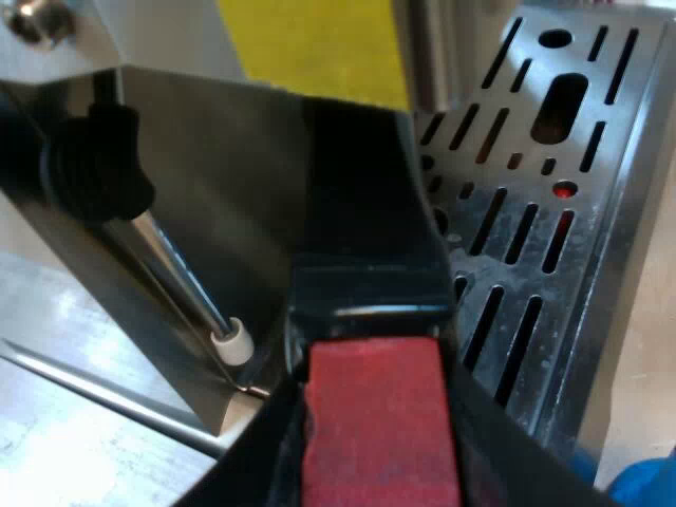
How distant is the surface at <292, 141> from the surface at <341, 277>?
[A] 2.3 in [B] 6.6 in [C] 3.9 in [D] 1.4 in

B

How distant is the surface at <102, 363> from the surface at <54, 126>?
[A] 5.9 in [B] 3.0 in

A

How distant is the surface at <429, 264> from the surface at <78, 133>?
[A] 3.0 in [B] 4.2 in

B

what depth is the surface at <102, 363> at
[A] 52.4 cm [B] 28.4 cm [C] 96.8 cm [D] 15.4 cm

B

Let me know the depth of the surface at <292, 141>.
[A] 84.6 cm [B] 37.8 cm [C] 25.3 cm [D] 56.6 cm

C

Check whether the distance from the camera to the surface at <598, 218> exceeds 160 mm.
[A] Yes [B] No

A

